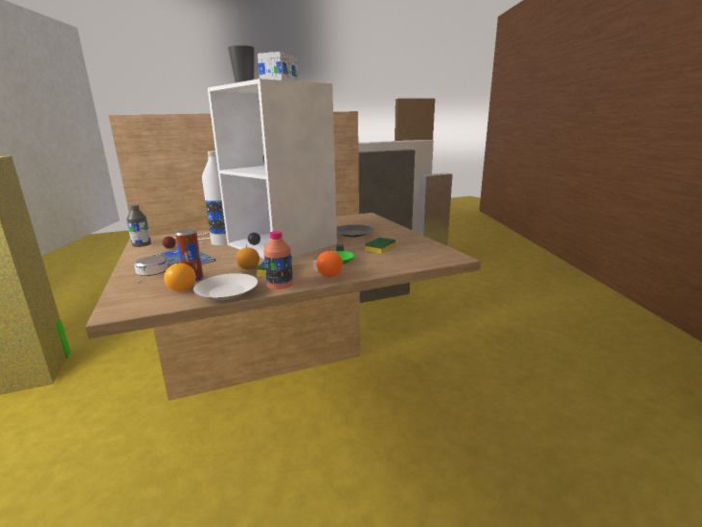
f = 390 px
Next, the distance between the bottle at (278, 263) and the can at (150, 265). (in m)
Roughly 0.39 m in a straight line.

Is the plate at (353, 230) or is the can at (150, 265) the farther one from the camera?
The plate is further away.

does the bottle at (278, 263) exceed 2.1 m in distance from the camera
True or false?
False.

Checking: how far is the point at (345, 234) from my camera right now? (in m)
Somewhere near 1.45 m.

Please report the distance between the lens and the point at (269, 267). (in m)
About 0.96 m.

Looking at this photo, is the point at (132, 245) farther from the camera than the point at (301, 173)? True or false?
True.

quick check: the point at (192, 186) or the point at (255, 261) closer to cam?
The closer one is the point at (255, 261).

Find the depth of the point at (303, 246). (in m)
1.24 m or so.

